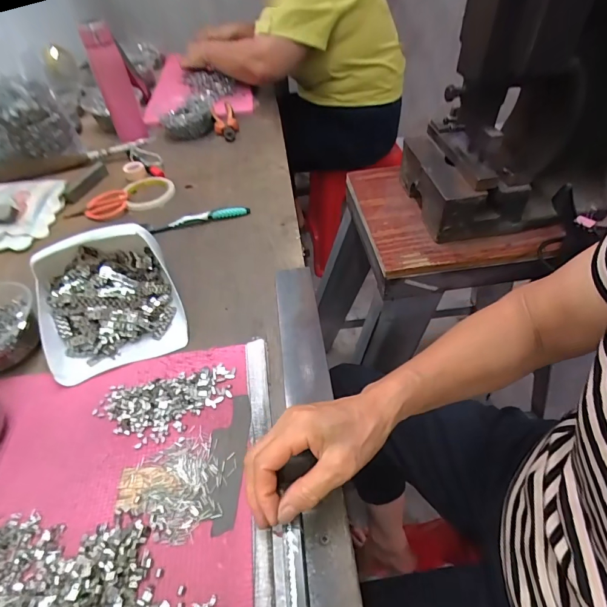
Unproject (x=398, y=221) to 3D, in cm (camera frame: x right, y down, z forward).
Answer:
(16.3, -14.0, 64.1)

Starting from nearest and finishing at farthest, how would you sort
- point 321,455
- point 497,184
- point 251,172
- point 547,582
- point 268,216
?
point 321,455 < point 547,582 < point 497,184 < point 268,216 < point 251,172

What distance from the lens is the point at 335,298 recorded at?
1029 millimetres

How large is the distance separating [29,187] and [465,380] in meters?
0.775

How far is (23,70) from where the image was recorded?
2.304ft

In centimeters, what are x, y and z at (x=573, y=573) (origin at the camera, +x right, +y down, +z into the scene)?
(21.1, 21.1, 29.4)

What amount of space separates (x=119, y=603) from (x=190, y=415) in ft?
0.488

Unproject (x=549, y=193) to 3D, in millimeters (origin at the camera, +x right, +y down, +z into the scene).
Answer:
(393, -176, 602)

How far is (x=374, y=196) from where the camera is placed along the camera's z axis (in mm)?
702

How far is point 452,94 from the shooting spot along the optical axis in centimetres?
54.3

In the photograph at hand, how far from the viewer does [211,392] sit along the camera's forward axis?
0.389 meters

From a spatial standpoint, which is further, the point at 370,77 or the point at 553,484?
the point at 370,77

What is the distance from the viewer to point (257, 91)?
1.035m

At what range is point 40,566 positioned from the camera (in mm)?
297

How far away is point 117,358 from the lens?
43.5 cm

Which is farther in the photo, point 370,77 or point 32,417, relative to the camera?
point 370,77

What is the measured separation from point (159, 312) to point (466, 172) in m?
0.498

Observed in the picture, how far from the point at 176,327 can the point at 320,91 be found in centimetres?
96.9

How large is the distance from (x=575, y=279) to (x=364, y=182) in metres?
0.477

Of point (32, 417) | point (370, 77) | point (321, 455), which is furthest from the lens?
point (370, 77)

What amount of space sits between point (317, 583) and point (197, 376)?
0.216 m

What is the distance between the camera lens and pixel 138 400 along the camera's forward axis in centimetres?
38.7

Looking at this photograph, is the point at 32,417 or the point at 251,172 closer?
the point at 32,417
